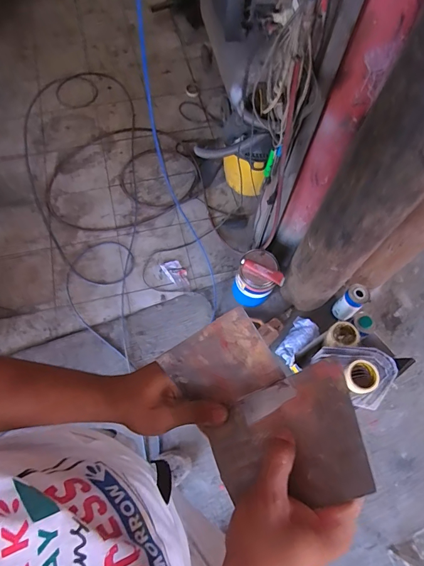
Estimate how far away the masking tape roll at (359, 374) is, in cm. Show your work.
Edges: (344, 377), (379, 377)
Real span ≈ 11.4 cm
Span in the image = 379 - 344 = 35 px
Focal length ≈ 350 px
Depth = focal length × real span / span in the image = 350 × 11.4 / 35 = 114.0 cm
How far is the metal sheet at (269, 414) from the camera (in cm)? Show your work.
Edges: (220, 474), (358, 423)
Real span ≈ 12.3 cm
Span in the image = √((358 - 220)² + (474 - 423)²) = 147 px
Depth = focal length × real span / span in the image = 350 × 12.3 / 147 = 29.3 cm
